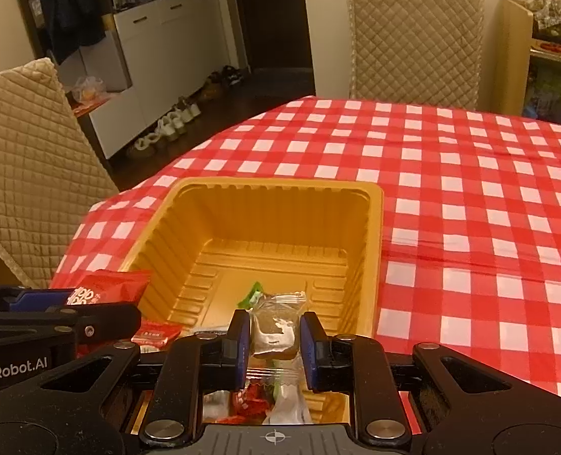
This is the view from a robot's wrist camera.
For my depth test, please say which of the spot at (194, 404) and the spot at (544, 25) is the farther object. the spot at (544, 25)
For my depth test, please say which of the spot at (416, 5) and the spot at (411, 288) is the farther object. the spot at (416, 5)
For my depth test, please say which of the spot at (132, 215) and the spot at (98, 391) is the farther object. the spot at (132, 215)
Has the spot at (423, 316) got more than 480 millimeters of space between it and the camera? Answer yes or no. no
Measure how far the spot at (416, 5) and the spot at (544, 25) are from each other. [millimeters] approximately 427 millimeters
